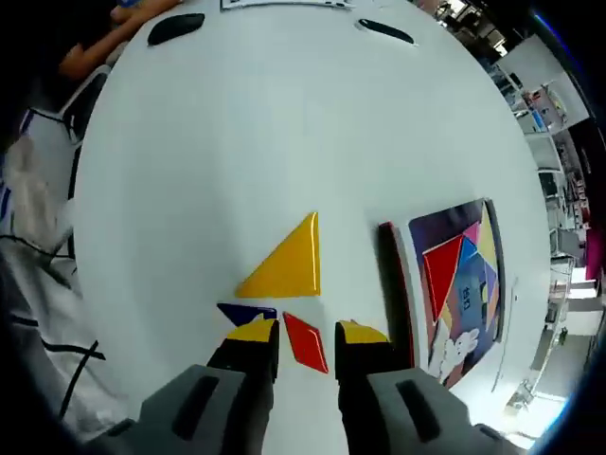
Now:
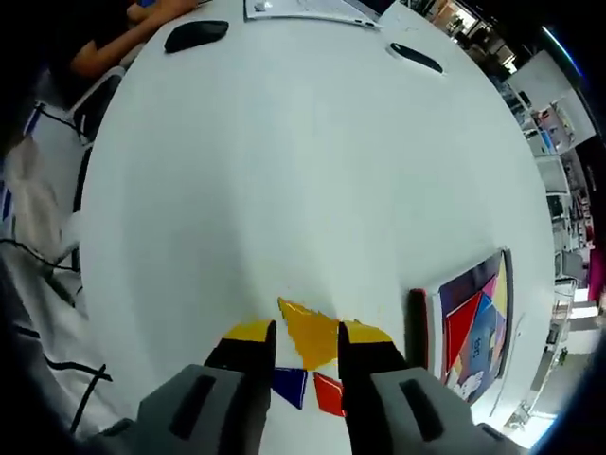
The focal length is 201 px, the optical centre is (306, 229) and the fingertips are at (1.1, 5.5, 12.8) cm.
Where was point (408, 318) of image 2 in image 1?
[380, 258]
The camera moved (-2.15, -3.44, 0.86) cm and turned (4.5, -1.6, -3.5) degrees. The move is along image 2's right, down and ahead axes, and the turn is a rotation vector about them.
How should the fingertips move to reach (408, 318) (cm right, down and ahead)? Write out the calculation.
In image 1: (380, 258)
Lens distortion: too large to triangulate
Estimated depth ≈ 13.4 cm
Right of the camera ≈ 8.2 cm
Down from the camera ≈ 7.2 cm
Offset = (right, down, depth) - fingertips = (8.2, 7.2, 13.4) - (1.1, 5.5, 12.8) = (7.1, 1.7, 0.6) cm
Would closing now pinch that exact spot? no
